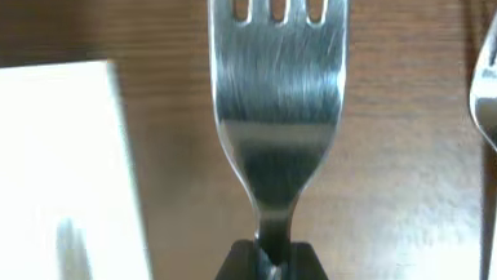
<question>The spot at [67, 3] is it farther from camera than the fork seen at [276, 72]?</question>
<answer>Yes</answer>
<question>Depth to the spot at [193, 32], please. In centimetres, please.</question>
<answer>About 17.5 centimetres</answer>
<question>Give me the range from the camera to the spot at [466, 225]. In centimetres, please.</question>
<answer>About 19.1 centimetres</answer>
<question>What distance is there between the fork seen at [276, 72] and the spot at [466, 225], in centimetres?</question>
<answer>About 15.4 centimetres</answer>
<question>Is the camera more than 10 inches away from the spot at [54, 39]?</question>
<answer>No</answer>
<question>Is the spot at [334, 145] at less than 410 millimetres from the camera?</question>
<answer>Yes</answer>
